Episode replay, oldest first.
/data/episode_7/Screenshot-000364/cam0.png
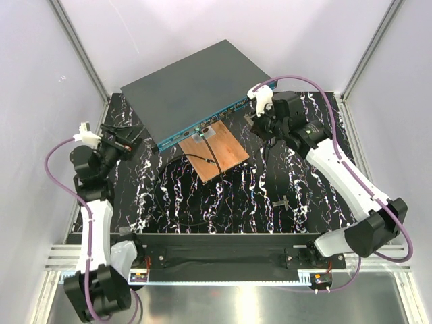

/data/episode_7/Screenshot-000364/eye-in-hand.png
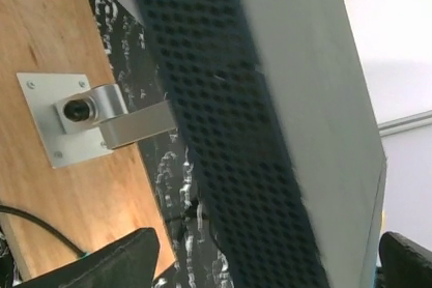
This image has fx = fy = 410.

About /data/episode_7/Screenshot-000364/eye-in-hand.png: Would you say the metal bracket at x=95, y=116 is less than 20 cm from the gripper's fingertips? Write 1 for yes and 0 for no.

0

